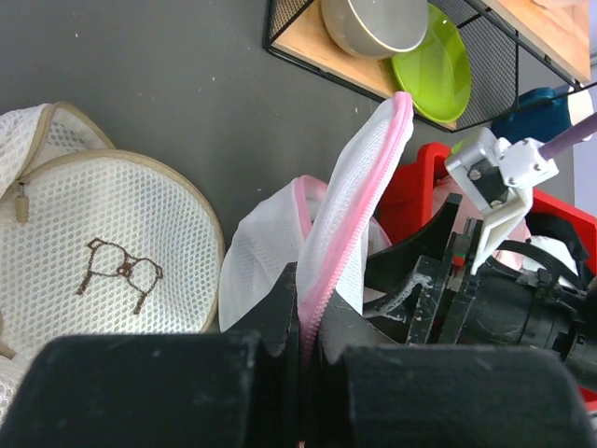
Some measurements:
the surface at (293, 150) distance to camera (cm) = 36.6
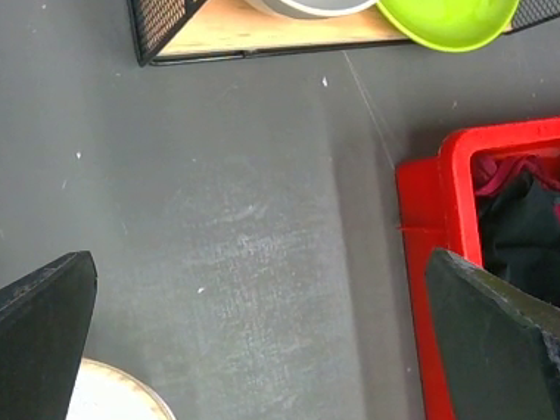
the surface at (436, 190) distance to camera (cm) = 36.6
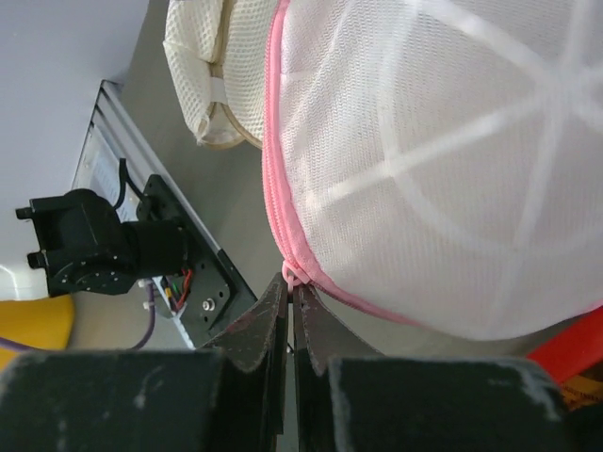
the surface at (510, 322) distance to camera (cm) = 12.4
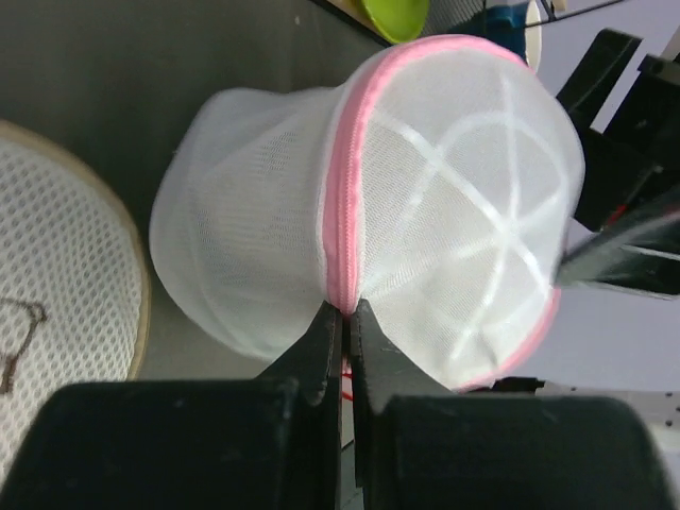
the surface at (465, 354) distance to camera (cm) = 17.5
